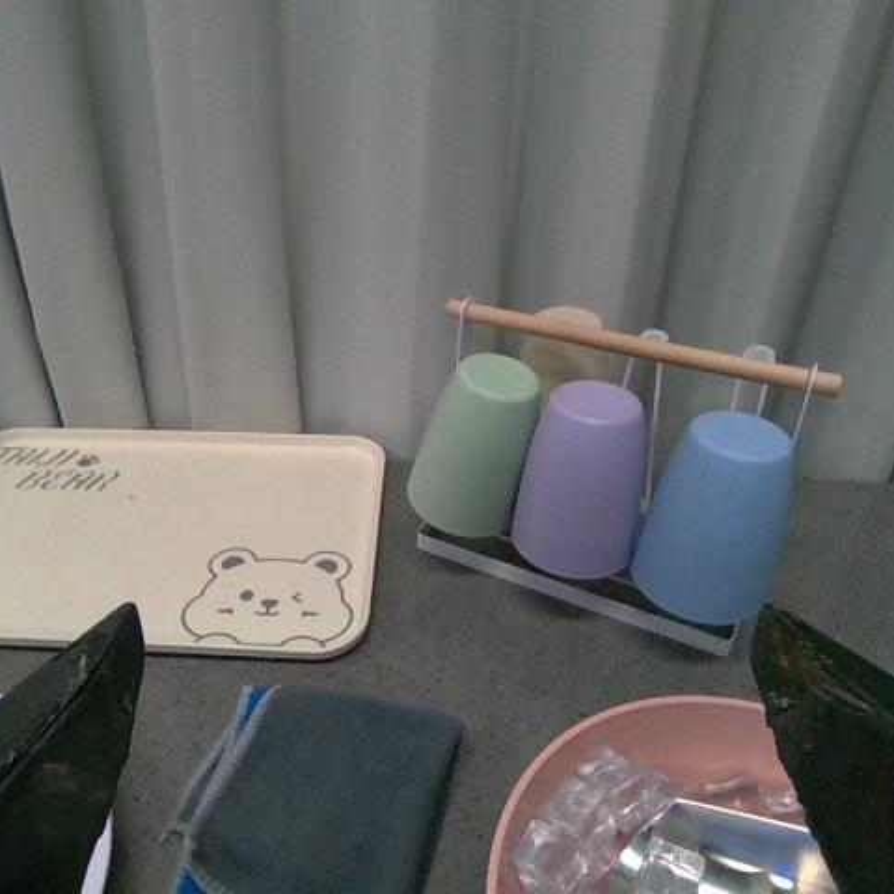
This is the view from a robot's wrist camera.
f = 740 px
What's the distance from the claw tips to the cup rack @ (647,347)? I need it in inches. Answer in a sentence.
Measured at the fingertips, my distance to the cup rack @ (647,347) is 17.2 in.
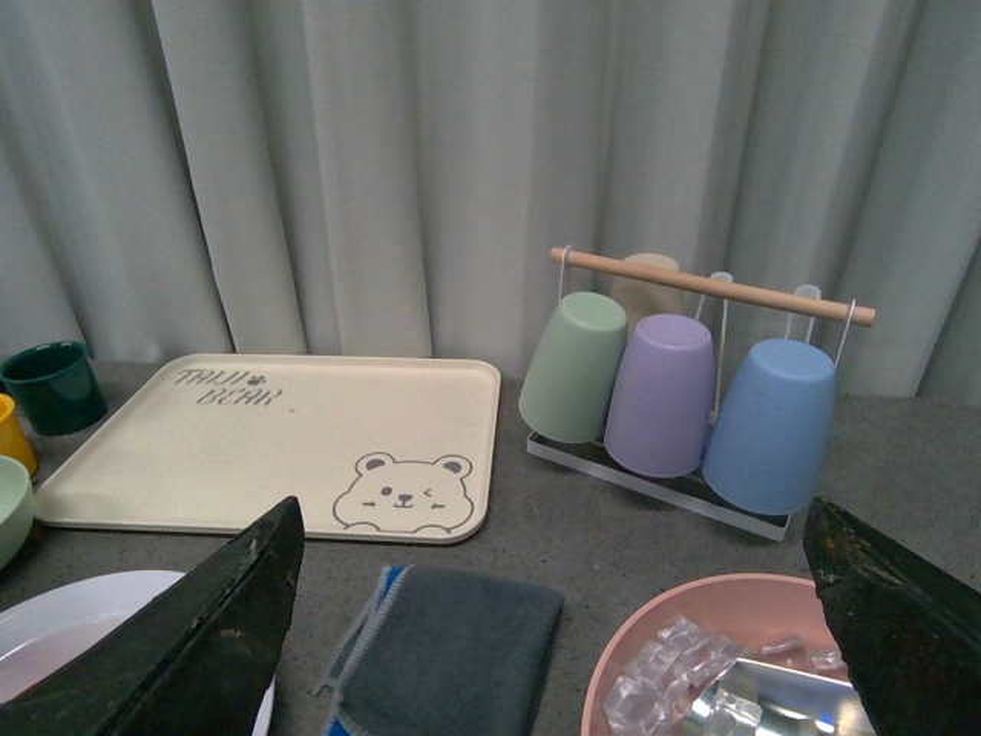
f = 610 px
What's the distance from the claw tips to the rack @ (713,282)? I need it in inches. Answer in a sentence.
Measured at the fingertips, my distance to the rack @ (713,282) is 17.2 in.
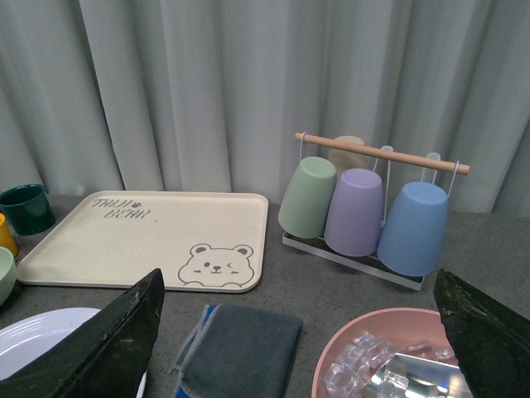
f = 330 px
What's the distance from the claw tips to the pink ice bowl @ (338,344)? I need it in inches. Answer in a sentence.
Measured at the fingertips, my distance to the pink ice bowl @ (338,344) is 9.8 in.
